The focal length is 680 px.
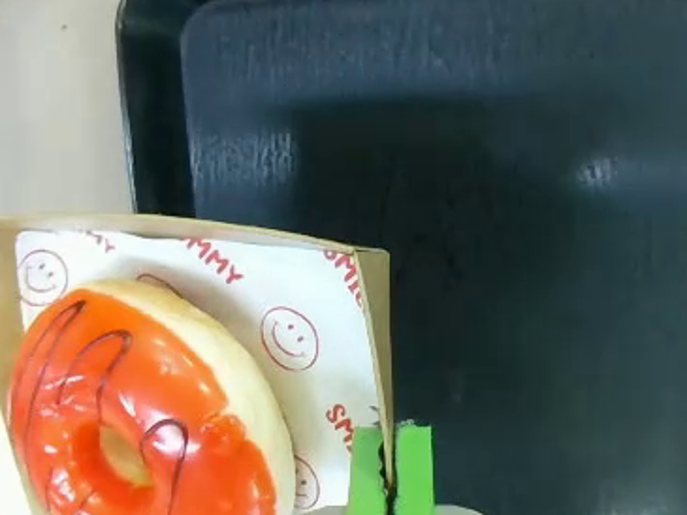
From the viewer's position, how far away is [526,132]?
273 mm

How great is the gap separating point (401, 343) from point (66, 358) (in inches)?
7.27

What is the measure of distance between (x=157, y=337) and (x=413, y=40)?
0.182 metres

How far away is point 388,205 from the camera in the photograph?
0.296 m

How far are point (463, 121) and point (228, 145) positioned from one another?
0.349 feet

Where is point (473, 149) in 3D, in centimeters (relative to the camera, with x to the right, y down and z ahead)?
(5.4, -4.6, 28.0)

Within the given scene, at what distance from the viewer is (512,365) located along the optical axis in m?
0.301

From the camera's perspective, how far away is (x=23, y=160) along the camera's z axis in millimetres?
345

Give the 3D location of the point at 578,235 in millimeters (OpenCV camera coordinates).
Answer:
(100, -10, 279)

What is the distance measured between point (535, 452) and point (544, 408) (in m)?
0.024

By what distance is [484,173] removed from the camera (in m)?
0.282

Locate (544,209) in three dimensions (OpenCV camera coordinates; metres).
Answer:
(0.085, -0.021, 0.279)

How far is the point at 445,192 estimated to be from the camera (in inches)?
11.34

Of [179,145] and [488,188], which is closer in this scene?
[488,188]

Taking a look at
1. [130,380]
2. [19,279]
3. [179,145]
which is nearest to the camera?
[130,380]

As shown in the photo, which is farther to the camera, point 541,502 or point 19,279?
point 541,502

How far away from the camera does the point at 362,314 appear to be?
14.6 cm

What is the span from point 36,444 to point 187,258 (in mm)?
64

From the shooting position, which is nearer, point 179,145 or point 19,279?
point 19,279

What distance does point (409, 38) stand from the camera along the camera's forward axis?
0.275 meters

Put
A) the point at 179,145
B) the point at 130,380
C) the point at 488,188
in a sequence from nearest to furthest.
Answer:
1. the point at 130,380
2. the point at 488,188
3. the point at 179,145

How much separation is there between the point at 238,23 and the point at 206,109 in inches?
1.67

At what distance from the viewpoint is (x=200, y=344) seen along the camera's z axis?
14.4 centimetres
